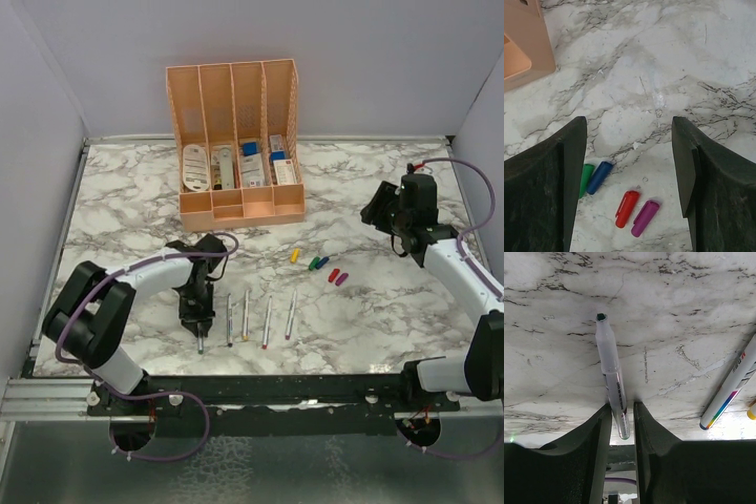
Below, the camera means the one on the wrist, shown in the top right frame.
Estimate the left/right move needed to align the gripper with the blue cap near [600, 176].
left by 3.7 centimeters
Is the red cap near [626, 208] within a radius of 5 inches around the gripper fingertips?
no
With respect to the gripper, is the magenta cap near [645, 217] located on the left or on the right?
right
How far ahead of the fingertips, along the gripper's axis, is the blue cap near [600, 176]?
about 3.3 centimeters
